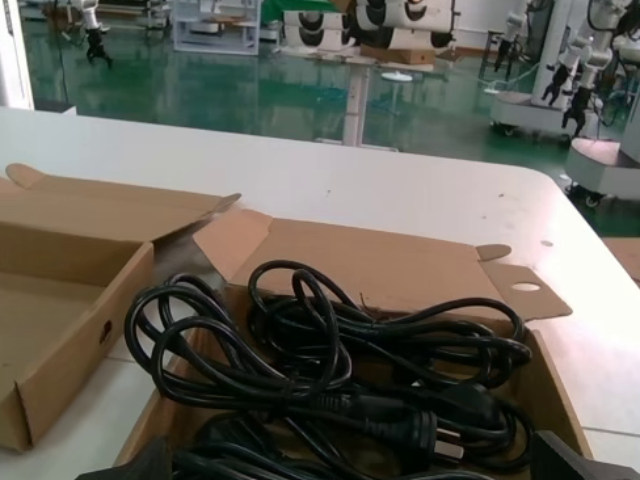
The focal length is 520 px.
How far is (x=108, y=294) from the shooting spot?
1.276 feet

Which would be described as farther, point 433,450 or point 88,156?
point 88,156

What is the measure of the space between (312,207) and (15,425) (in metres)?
0.462

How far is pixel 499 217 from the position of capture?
0.747 m

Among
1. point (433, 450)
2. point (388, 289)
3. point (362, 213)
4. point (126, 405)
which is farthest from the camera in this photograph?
point (362, 213)

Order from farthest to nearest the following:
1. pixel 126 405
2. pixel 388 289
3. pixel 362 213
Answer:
1. pixel 362 213
2. pixel 388 289
3. pixel 126 405

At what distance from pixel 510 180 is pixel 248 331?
65.1cm

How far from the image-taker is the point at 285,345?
36.5 centimetres

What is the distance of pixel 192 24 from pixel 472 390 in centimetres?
539.8

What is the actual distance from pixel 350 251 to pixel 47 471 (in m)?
0.300

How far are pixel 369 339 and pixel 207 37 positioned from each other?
5.295 m

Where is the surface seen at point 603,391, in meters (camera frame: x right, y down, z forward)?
(0.233, 0.125, 0.414)

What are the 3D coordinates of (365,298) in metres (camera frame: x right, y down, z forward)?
(0.037, 0.047, 0.416)

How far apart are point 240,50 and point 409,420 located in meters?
5.364

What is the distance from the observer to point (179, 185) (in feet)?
2.402

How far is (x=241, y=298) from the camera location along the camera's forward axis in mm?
400

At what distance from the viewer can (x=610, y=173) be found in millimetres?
2746

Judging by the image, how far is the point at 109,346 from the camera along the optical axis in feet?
1.320

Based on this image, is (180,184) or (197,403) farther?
(180,184)

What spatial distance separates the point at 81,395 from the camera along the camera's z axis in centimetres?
36.5

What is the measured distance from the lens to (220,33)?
16.774 ft

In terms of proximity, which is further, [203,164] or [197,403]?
[203,164]

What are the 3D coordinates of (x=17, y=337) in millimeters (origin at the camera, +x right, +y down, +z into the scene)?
(-237, 77, 407)
